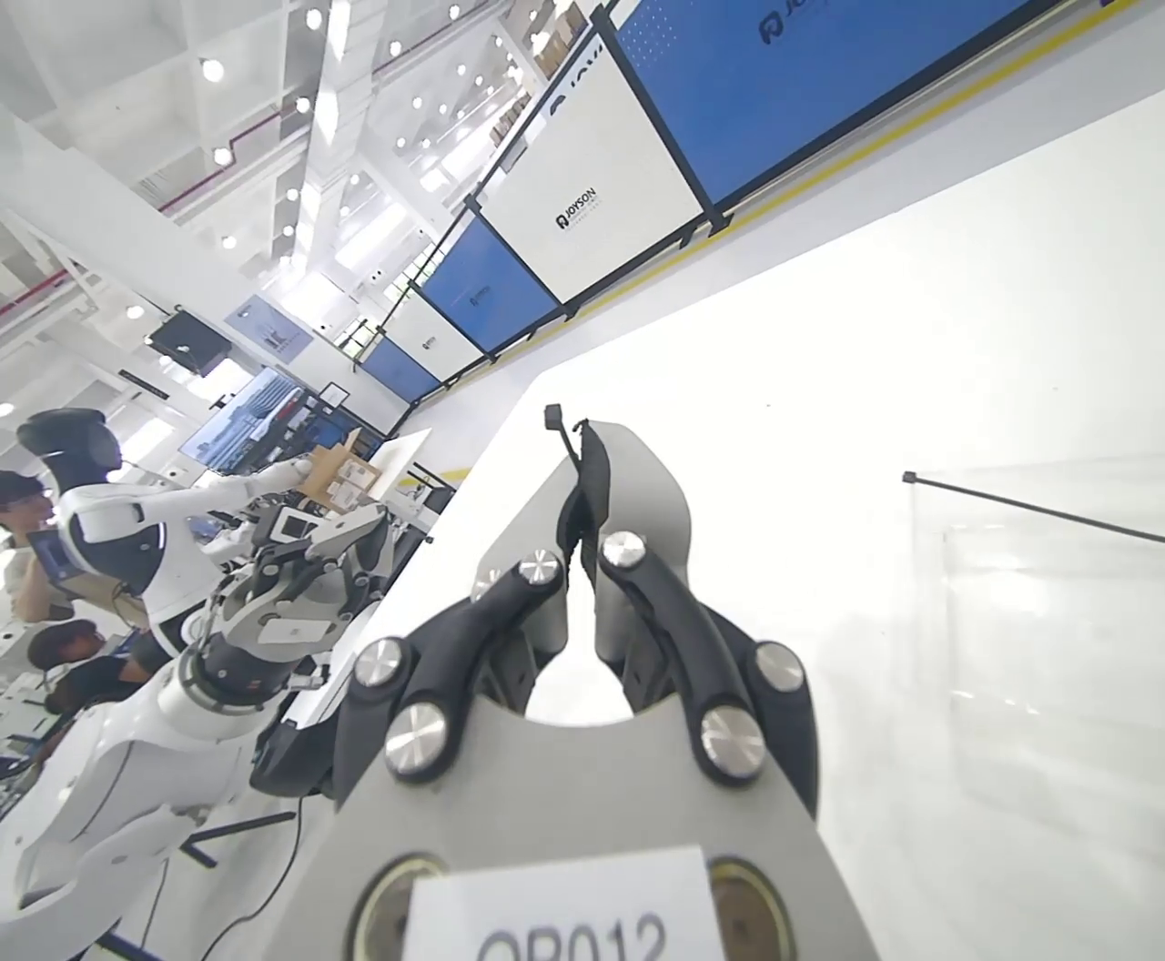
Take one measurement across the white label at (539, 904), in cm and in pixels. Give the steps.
Real span ≈ 3.3 cm
Endpoints: (410, 904), (713, 904)
Apparent span = 713 - 410 = 303 px
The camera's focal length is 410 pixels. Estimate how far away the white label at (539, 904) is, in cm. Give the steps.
Depth = focal length × real span / apparent span = 410 × 3.3 / 303 = 4.5 cm
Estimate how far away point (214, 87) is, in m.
3.998
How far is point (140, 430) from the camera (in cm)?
443.0
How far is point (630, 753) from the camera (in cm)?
5.8
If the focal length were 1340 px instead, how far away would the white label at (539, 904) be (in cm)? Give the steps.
Depth = focal length × real span / apparent span = 1340 × 3.3 / 303 = 14.6 cm
